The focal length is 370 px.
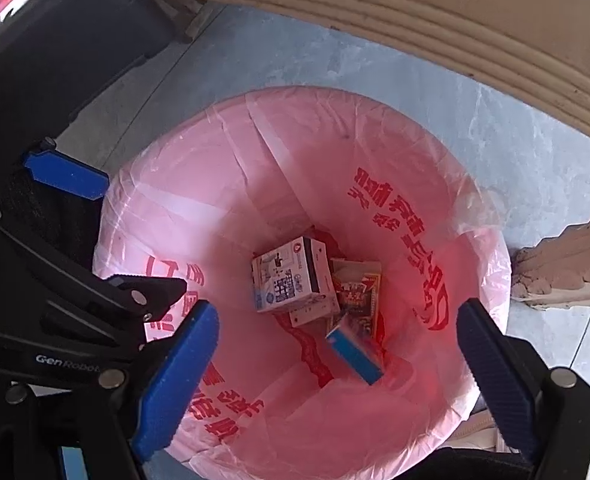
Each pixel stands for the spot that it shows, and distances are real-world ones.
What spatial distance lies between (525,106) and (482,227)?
42.5cm

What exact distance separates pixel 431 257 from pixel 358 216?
0.11 meters

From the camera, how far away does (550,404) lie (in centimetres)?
6.1

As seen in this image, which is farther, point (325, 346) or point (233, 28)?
point (233, 28)

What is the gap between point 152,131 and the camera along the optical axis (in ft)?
1.89

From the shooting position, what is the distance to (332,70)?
0.53 meters

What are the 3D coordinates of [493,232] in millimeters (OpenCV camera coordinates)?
(108, -3, 180)

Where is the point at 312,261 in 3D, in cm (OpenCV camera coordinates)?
(1.9, 2.3, 39.8)

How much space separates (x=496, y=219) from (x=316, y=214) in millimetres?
244

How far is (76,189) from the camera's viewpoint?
179 mm

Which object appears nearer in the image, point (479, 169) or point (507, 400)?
point (507, 400)

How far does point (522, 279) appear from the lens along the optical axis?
376 millimetres

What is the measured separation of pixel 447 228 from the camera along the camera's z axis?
0.697 feet

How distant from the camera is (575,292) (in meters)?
0.27

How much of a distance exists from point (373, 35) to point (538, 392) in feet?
0.46

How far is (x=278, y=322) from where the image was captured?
1.404 feet

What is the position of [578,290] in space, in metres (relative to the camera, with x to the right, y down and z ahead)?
(0.254, 0.053, 0.259)

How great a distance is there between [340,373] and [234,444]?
0.663 feet

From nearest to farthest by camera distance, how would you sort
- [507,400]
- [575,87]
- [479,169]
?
[507,400], [575,87], [479,169]

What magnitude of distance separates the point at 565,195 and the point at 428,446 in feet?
1.47

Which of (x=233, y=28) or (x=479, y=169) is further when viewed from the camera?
(x=233, y=28)

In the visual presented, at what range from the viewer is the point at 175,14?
2.070 feet

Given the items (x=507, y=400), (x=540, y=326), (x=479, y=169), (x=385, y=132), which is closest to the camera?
(x=507, y=400)
